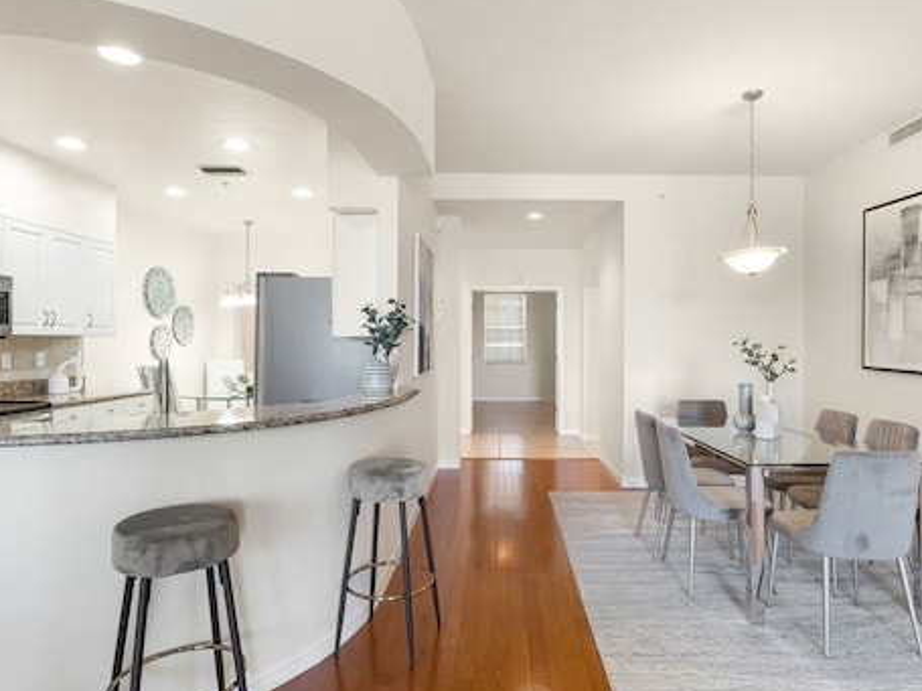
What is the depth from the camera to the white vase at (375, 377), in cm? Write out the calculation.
Edge pixels: (377, 357), (377, 398)
True span parallel to the image plane ≈ 21.0 cm
Apparent span = 398 - 357 = 41 px
Focal length ≈ 560 px
Depth = focal length × true span / apparent span = 560 × 21.0 / 41 = 286.8 cm
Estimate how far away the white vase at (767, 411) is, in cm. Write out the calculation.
Edge pixels: (766, 382), (766, 439)
True span parallel to the image plane ≈ 32.9 cm
Apparent span = 439 - 382 = 57 px
Depth = focal length × true span / apparent span = 560 × 32.9 / 57 = 323.2 cm
